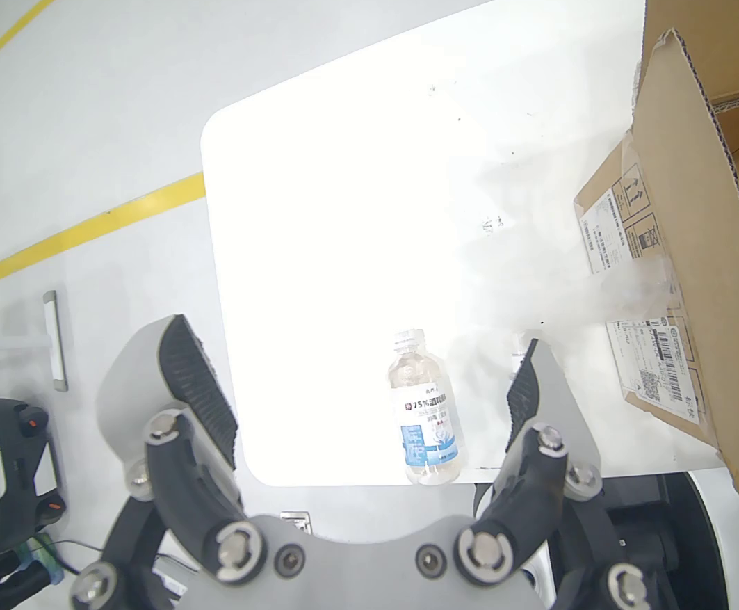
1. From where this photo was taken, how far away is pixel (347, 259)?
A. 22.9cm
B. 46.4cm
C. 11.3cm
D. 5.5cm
B
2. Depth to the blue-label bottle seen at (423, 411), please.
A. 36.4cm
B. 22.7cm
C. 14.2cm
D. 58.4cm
A
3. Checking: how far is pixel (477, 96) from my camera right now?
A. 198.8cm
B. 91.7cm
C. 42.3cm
C
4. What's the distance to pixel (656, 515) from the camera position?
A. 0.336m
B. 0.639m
B
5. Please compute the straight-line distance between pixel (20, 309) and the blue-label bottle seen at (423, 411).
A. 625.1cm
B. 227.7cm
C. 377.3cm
B
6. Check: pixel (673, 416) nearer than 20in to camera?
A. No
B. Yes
B
